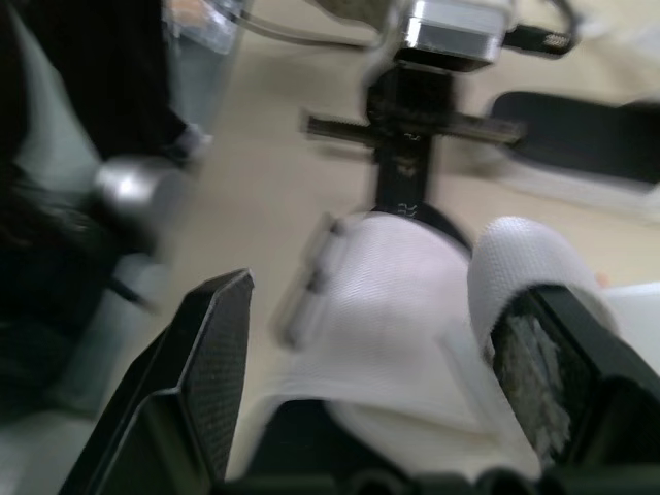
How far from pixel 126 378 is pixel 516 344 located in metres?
0.069

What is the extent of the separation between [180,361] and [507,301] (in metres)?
0.061

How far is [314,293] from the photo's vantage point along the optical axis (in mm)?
144

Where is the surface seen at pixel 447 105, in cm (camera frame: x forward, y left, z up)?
(18.8, -5.4, 6.7)

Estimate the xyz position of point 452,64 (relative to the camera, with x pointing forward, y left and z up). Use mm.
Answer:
(164, -49, 76)

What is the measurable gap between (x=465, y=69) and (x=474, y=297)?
11.7cm

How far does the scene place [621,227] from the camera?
0.246 meters

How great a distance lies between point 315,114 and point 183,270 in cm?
13.7

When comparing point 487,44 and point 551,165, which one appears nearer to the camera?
point 487,44

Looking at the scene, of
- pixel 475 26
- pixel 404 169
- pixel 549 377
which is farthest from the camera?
pixel 404 169

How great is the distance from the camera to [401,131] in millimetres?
200

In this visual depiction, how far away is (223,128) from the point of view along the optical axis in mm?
281

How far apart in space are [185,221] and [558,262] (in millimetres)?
220

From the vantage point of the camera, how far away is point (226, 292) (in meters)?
0.081

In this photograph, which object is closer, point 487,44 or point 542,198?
point 487,44

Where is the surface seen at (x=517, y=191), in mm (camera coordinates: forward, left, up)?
(255, -117, 37)

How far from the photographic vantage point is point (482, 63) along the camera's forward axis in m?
0.151

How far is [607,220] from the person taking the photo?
24.8 cm

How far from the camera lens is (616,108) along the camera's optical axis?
0.270m

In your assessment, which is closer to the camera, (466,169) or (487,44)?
(487,44)

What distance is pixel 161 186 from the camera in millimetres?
346

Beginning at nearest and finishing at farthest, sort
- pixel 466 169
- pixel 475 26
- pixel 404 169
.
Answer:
1. pixel 475 26
2. pixel 404 169
3. pixel 466 169

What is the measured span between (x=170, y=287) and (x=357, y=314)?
0.430 ft
